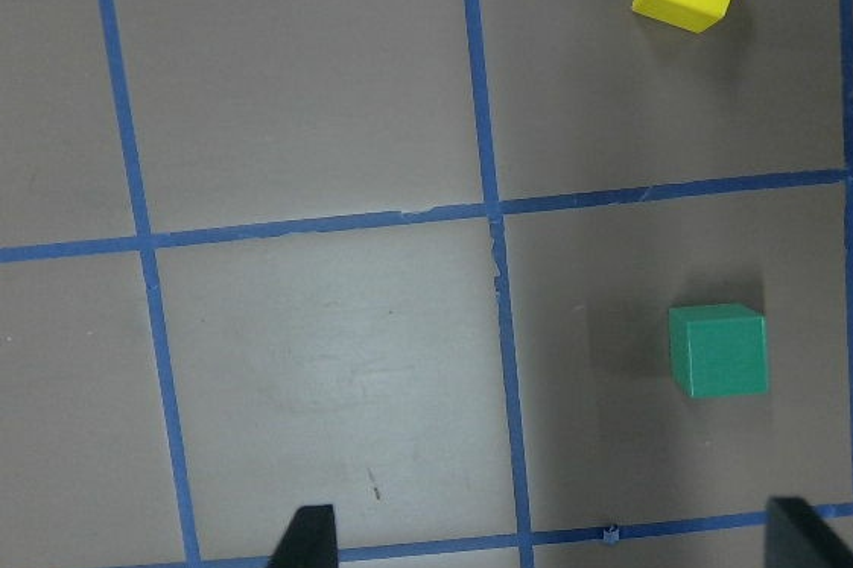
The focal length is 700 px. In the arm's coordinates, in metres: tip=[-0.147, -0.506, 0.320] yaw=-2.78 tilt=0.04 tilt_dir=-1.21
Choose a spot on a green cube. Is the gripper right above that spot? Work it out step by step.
Green cube: at (718, 340)
Going straight down, the gripper lands at: (512, 310)
Error right in the picture ≈ 0.126 m
Error up in the picture ≈ -0.015 m
Picture right, in the arm's axes = (cos(yaw), sin(yaw)) = (cos(-2.78), sin(-2.78)) = (-0.935, -0.354)
Picture up, in the arm's axes = (-sin(yaw), cos(yaw)) = (0.354, -0.935)
Move = error right × picture right + error up × picture up = 0.126 × (-0.935, -0.354) + (-0.015) × (0.354, -0.935) = (-0.123, -0.031) m
New position = tip + move = (-0.147, -0.506) + (-0.123, -0.031) = (-0.270, -0.537) m
Length of the move = √((-0.123)² + (-0.031)²) = 0.127 m
Lined up (within 0.02 m)? 0.127 ≥ 0.02, so no
